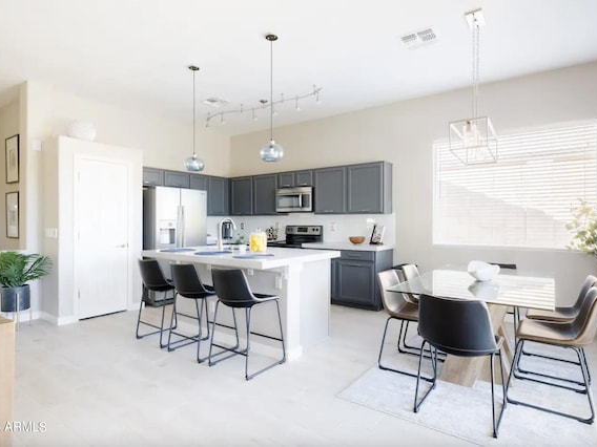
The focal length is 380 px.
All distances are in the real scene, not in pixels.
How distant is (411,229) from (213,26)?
11.5 ft

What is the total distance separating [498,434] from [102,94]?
5625 millimetres

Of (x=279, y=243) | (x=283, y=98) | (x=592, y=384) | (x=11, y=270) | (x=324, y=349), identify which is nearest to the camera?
(x=592, y=384)

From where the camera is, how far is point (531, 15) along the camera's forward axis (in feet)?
10.1

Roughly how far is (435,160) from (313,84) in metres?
1.93

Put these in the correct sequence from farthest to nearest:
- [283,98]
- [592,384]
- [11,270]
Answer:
[283,98], [11,270], [592,384]

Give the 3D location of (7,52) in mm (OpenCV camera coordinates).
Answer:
(-2951, -1736, 3898)

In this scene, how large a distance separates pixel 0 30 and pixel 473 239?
216 inches

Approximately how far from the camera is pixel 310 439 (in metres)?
2.10

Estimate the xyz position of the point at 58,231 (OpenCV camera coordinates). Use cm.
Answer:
(-282, 9, 449)

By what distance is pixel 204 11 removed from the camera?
3109mm

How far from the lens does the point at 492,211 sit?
468cm

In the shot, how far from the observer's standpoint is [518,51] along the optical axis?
374 centimetres

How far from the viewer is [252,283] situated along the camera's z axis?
140 inches

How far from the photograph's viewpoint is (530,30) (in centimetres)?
333

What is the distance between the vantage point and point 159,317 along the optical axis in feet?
15.5

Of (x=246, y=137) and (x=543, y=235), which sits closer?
(x=543, y=235)

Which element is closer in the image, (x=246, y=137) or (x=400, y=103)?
(x=400, y=103)

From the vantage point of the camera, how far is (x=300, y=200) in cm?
601

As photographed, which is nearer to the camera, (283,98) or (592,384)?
(592,384)

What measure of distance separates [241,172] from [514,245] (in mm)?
4788

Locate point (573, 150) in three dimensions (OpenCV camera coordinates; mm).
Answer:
(3082, -818, 4133)

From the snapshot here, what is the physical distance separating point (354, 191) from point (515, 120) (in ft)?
7.20
